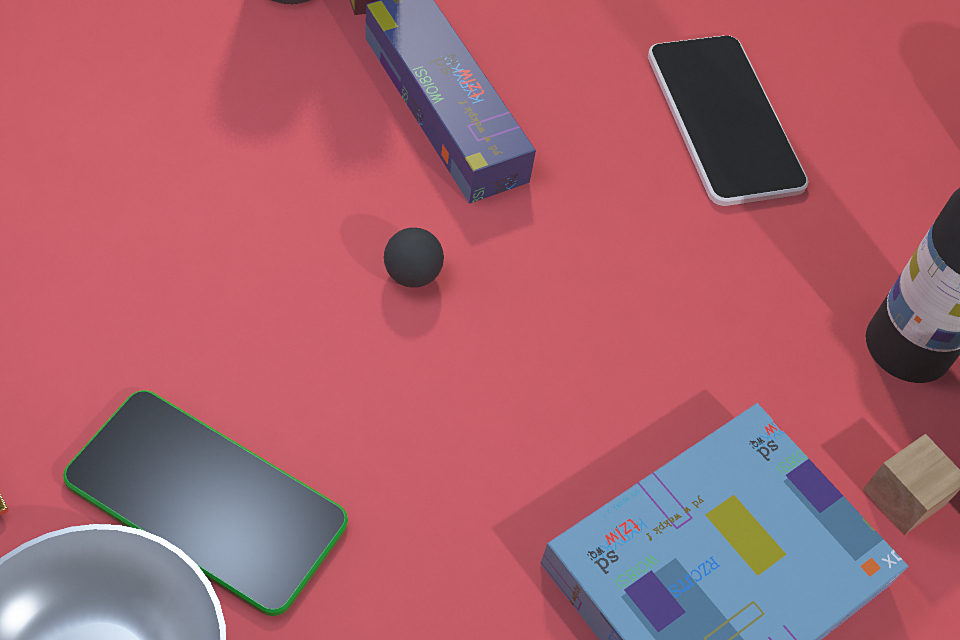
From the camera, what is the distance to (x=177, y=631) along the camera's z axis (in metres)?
0.694

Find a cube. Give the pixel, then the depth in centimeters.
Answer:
(914,484), 75.6 centimeters

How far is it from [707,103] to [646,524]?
36.6cm

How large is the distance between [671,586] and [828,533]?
103 millimetres

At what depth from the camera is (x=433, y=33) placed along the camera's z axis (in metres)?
0.925

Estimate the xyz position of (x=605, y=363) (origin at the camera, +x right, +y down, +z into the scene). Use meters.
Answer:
(0.082, 0.029, 0.826)

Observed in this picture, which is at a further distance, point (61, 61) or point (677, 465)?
point (61, 61)

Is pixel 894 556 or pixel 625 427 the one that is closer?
pixel 894 556

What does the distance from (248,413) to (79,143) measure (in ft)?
0.822

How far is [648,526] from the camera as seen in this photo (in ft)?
2.394

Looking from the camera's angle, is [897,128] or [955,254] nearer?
[955,254]

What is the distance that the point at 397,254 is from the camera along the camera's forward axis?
0.816 metres

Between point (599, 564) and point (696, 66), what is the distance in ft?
1.422

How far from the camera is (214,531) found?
2.391 feet

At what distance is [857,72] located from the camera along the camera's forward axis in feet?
3.268

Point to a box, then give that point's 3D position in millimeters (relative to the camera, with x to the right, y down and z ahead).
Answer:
(449,97), at (-22, -157, 892)

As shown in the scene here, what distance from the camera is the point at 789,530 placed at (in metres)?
0.737

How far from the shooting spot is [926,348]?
0.807 meters

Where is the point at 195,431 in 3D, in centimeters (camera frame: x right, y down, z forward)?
(-17.2, 6.7, 76.3)
